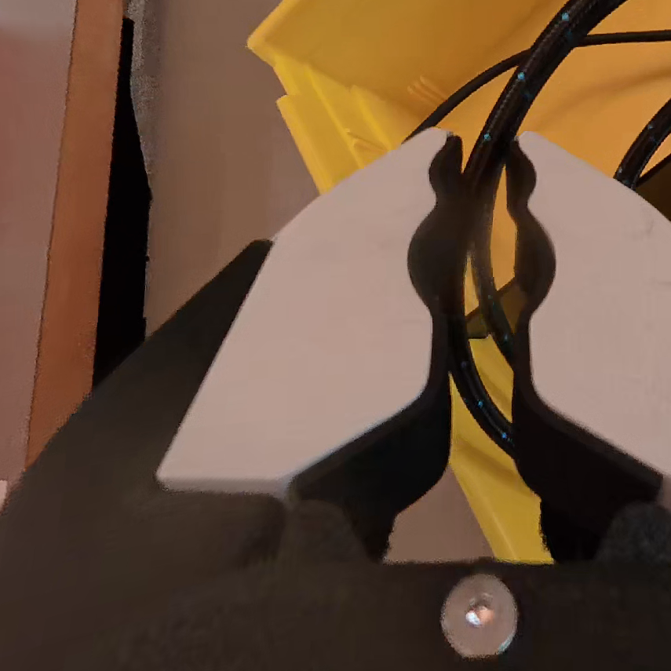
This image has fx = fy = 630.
Find the depth of the spot at pixel <107, 314>. (Unit: cm) Answer: around 47.6 centimetres
Along the viewing direction, how far away is the spot at pixel <322, 171> (cm)? Answer: around 22.2 centimetres
Depth reading at the spot at pixel <586, 275> (cm)? Answer: around 8.4 centimetres
distance from camera to the spot at pixel <261, 647> (cm)? Answer: around 5.7 centimetres
In terms of distance to the camera, which is greater: the spot at pixel <480, 141> or the spot at pixel <618, 494>? Answer: the spot at pixel <480, 141>
camera to the spot at pixel <423, 312> distance pls
(Unit: cm) Answer: around 8.4 centimetres
